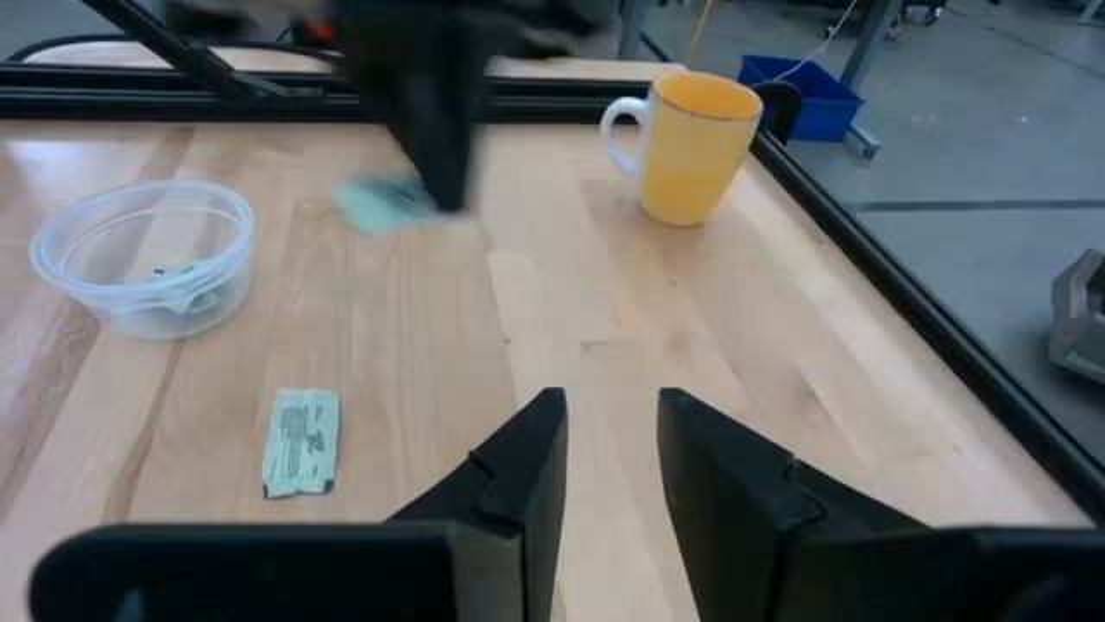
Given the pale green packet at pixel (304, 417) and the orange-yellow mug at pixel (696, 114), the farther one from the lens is the orange-yellow mug.
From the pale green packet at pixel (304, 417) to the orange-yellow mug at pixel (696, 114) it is 12.4 inches.
